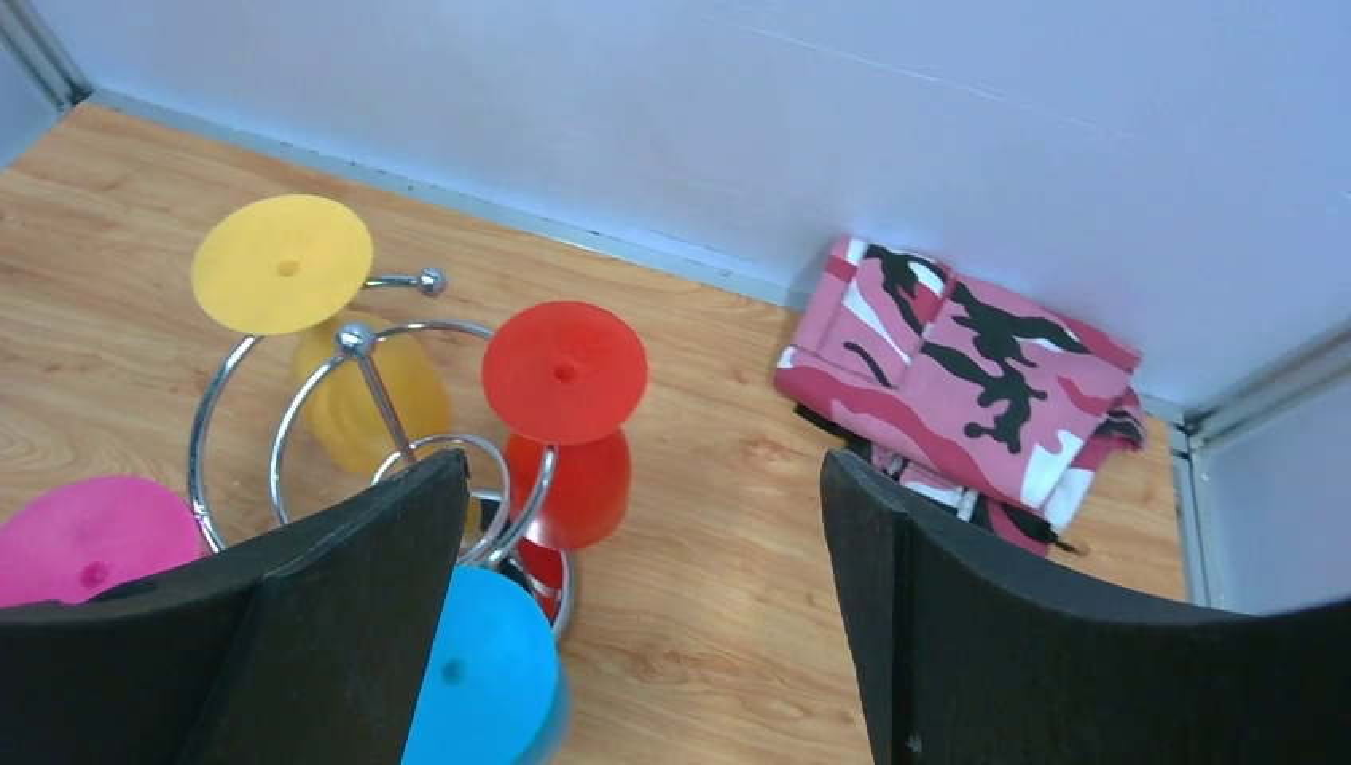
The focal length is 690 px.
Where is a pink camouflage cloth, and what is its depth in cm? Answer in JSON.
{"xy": [969, 378], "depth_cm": 53.8}
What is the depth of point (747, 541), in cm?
53.2
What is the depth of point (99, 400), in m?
0.527
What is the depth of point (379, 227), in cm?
64.1
